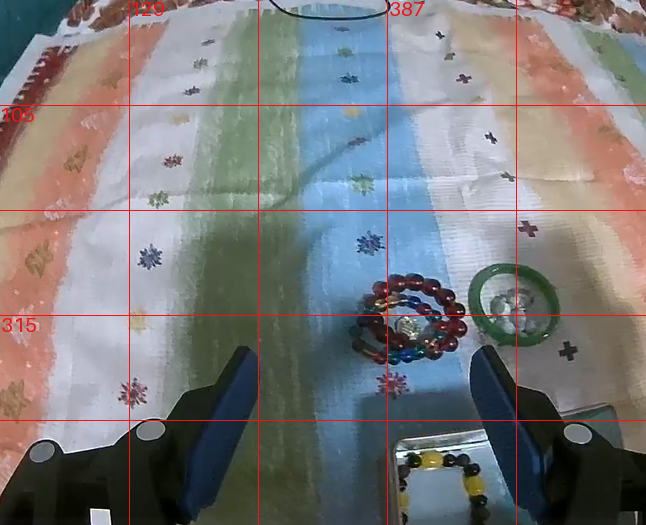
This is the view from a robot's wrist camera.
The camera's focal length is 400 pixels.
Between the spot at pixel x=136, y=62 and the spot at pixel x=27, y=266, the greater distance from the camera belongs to the spot at pixel x=136, y=62.
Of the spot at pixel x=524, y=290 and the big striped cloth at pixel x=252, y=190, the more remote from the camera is the big striped cloth at pixel x=252, y=190.
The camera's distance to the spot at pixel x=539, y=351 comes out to 26.6 cm.
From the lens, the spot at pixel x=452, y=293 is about 29.4 cm away.
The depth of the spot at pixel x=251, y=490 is 22.2 cm.
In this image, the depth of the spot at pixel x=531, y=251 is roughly 30.9 cm.
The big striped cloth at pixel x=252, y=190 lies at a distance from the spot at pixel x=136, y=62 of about 32.8 cm.
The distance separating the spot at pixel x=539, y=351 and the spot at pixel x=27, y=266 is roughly 45.9 cm.
